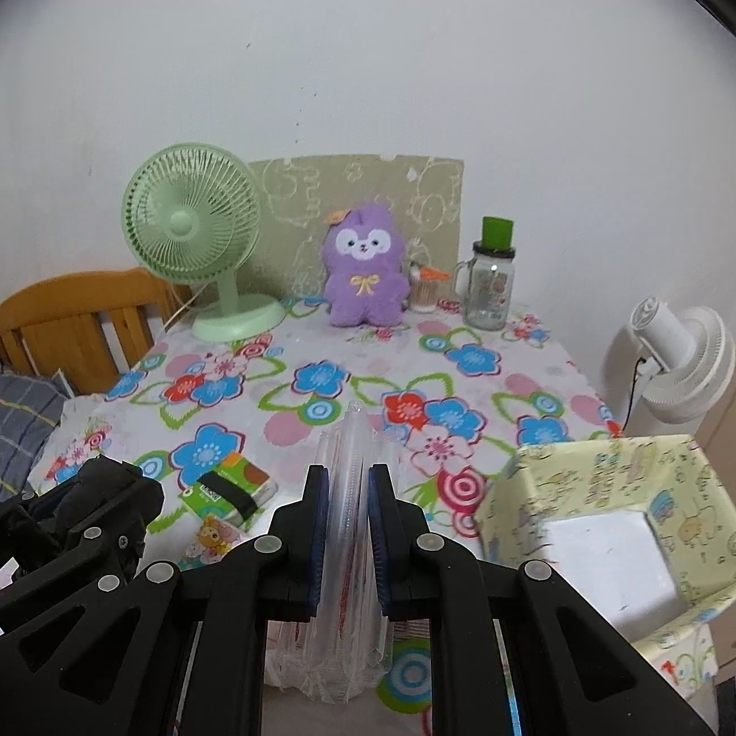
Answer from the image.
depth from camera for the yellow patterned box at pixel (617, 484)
approximately 21.2 cm

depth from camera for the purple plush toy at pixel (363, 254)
approximately 53.3 cm

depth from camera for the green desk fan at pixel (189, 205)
approximately 37.9 cm

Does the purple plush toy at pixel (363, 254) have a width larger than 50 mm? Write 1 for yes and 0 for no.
1

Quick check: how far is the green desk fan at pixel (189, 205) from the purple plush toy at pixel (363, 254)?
approximately 27.9 cm

